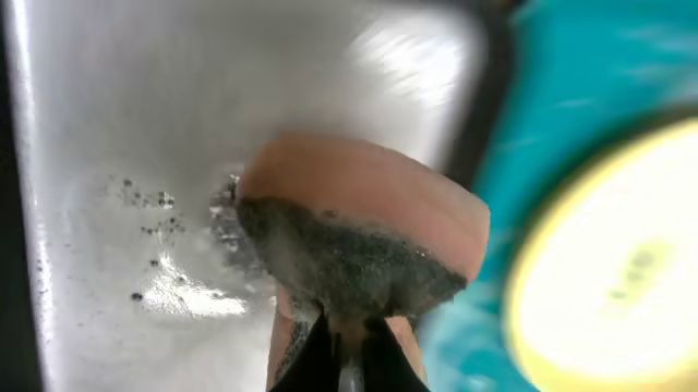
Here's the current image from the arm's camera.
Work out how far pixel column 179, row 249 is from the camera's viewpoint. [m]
0.175 m.
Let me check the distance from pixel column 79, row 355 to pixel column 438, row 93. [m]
0.234 m.
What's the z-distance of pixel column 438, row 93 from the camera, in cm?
16.0 cm.
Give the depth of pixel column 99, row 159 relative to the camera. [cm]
15.6 cm.
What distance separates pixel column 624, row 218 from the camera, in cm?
19.6 cm.
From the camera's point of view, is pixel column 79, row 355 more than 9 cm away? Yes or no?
Yes.
